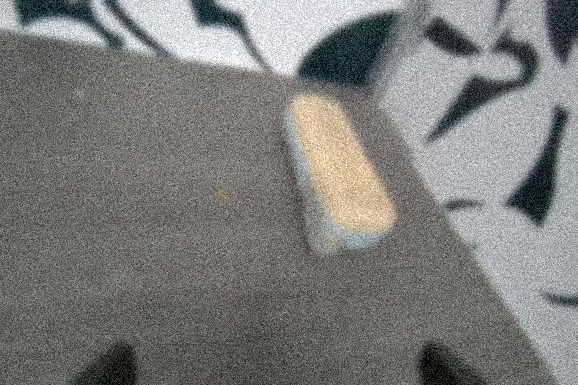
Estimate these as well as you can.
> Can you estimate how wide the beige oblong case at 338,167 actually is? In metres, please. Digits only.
0.074
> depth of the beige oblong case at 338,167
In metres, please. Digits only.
0.275
